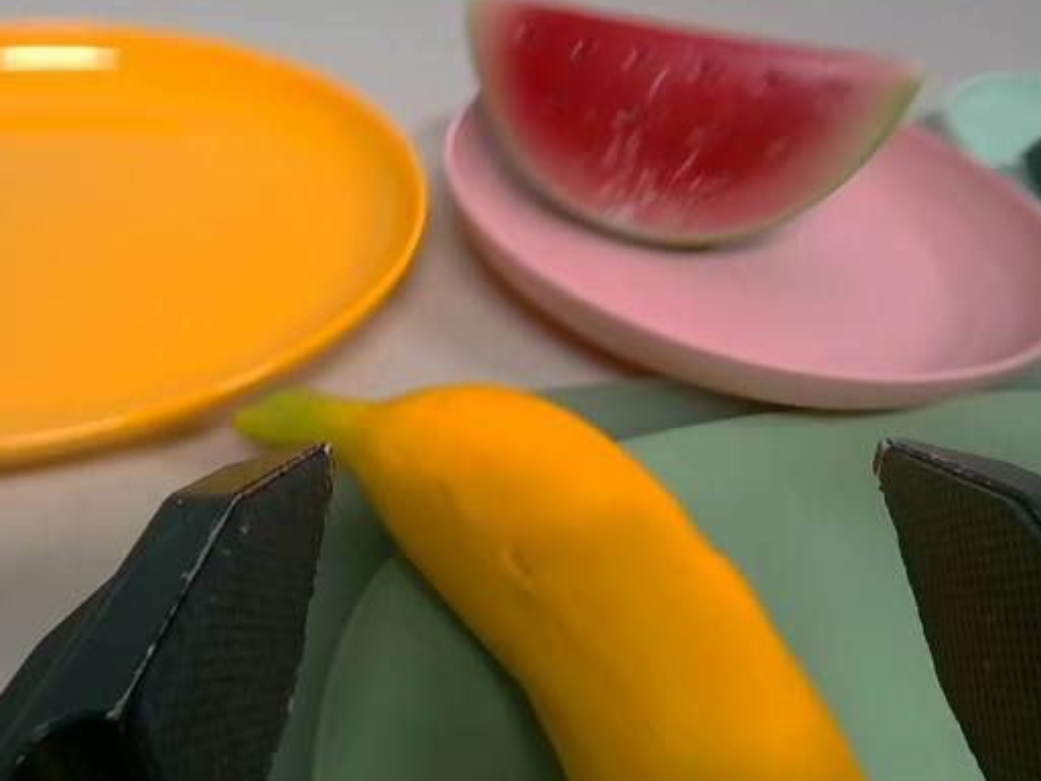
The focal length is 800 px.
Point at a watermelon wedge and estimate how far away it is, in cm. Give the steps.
Pixel: (678, 112)
Edges: (475, 101), (862, 165)
Span in the image = sqrt((862 - 475)**2 + (165 - 101)**2) = 392 px
True span ~ 12.0 cm
Distance = focal length * true span / span in the image = 800 * 12.0 / 392 = 24.5 cm
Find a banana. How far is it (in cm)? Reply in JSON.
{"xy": [599, 642], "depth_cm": 12.1}
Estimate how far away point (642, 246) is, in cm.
26.3
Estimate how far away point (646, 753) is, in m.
0.112
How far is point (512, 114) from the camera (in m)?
0.239
